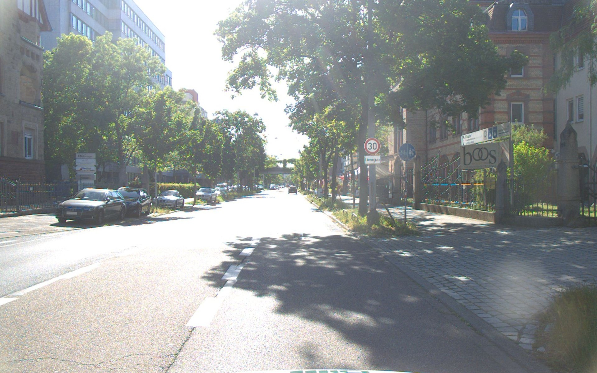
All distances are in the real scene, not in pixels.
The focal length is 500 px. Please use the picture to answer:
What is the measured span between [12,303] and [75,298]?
797 millimetres

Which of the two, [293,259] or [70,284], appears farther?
[293,259]

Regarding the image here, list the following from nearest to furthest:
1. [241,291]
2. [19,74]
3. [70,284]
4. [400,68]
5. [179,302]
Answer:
[179,302]
[241,291]
[70,284]
[400,68]
[19,74]

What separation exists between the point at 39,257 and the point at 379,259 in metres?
7.94

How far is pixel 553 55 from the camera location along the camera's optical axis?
8.50 m

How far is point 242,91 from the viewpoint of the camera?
24344 millimetres

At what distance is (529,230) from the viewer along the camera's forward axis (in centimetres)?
1407

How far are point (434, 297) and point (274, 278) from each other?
8.89 feet

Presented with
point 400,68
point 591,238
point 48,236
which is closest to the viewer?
point 591,238

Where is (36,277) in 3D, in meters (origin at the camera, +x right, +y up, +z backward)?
(-4.75, -1.60, -8.94)

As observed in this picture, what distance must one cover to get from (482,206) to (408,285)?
12220 mm

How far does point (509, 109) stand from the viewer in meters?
33.7

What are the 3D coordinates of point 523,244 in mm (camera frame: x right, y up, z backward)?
(5049, -1336, -11496)

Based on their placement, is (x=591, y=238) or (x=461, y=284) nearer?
(x=461, y=284)

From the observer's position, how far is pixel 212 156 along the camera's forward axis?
5701cm

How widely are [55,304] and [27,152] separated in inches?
1185

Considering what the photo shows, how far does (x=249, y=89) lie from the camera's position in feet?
80.8

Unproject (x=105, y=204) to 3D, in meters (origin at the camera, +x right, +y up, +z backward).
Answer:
(-9.02, -0.92, -22.93)

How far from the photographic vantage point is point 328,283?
8.05 m

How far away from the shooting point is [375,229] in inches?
664

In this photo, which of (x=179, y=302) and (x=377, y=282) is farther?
(x=377, y=282)

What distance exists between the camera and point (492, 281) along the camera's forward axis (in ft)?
25.6

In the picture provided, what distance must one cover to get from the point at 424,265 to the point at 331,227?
9.60 metres
